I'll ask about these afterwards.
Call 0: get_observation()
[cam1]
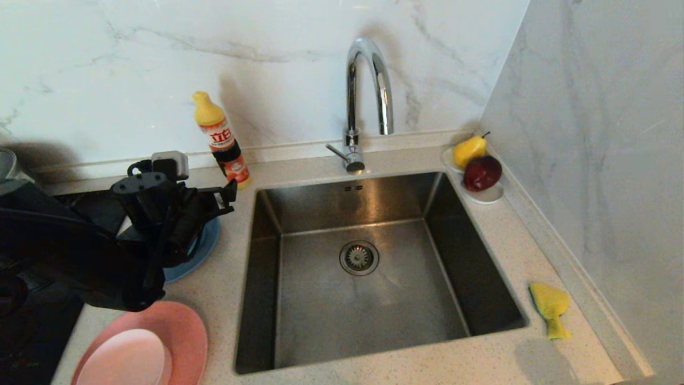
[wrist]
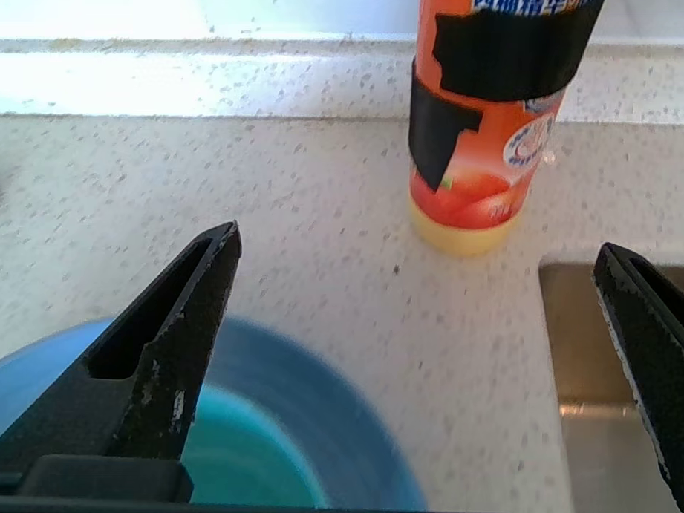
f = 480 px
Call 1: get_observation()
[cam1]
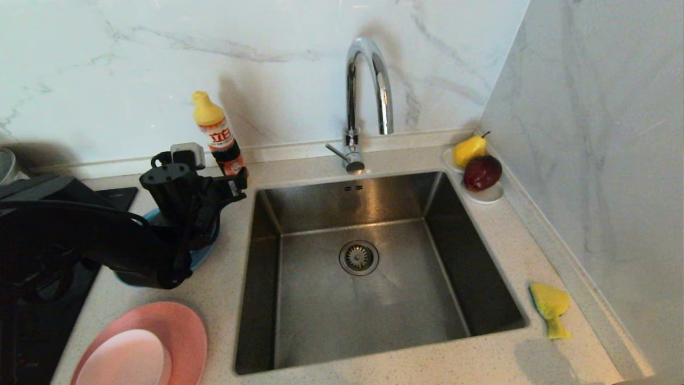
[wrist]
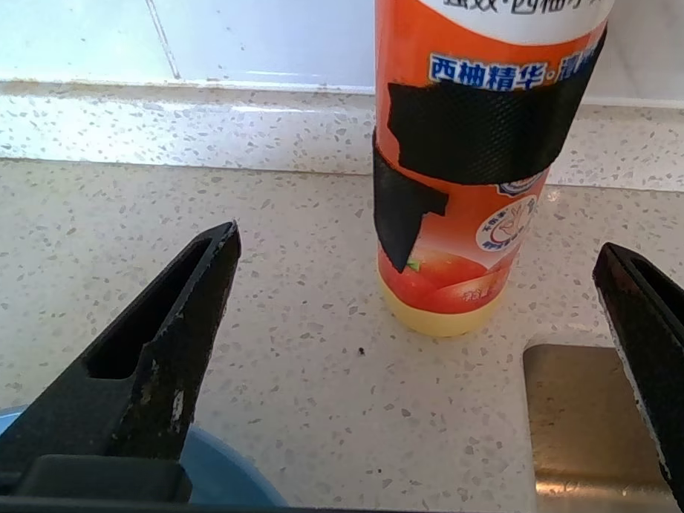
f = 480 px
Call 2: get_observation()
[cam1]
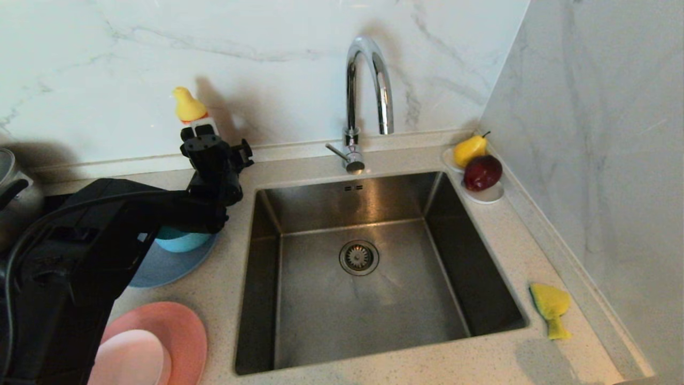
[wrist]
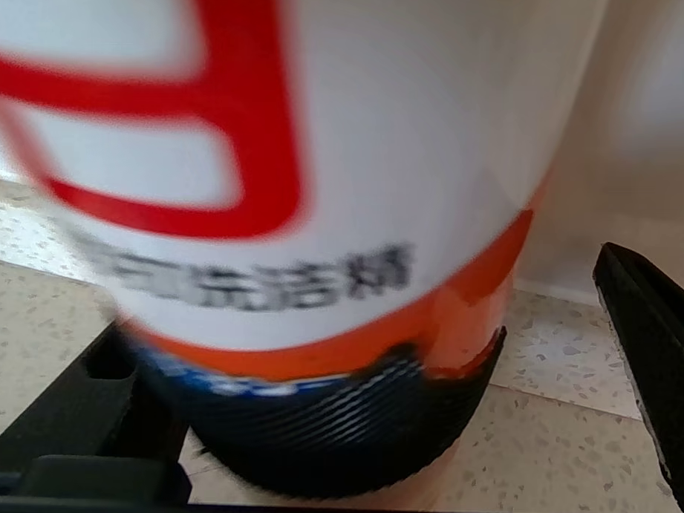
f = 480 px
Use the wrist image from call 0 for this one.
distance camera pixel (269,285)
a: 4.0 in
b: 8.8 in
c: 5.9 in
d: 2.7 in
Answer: b
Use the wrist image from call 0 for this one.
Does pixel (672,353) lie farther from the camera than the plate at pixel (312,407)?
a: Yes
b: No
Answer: b
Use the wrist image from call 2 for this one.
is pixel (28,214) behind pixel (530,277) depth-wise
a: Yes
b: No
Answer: a
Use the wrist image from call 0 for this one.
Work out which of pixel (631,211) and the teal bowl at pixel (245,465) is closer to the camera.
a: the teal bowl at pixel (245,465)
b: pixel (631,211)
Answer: a
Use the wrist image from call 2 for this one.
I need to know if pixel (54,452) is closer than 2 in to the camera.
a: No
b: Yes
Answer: a
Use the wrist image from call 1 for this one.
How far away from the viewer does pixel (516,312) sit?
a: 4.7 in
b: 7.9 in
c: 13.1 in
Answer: b
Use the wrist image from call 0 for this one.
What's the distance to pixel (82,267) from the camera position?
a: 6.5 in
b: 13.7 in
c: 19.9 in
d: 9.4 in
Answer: d
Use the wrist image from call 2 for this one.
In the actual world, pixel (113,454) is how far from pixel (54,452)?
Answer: 0.3 in
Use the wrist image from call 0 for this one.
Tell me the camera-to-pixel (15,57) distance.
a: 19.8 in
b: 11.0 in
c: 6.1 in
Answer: b
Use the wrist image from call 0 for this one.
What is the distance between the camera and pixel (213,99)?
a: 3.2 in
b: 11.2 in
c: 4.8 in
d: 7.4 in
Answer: b
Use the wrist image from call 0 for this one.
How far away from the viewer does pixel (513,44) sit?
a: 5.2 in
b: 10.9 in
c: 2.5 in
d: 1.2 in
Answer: a
